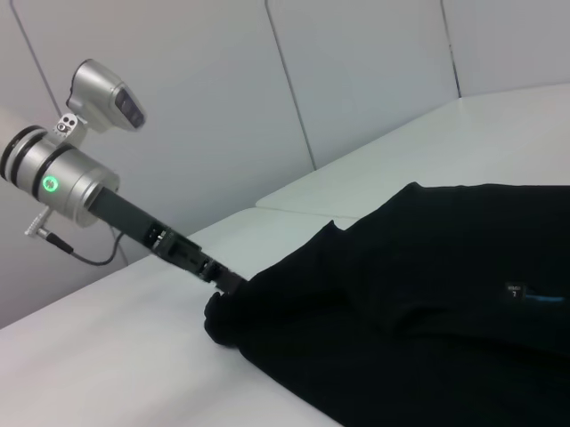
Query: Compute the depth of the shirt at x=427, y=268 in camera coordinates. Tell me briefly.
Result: Close to 51.2cm.
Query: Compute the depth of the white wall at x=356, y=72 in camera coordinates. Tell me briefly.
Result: Close to 107.5cm.
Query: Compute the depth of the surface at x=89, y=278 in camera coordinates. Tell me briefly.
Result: Close to 90.3cm.
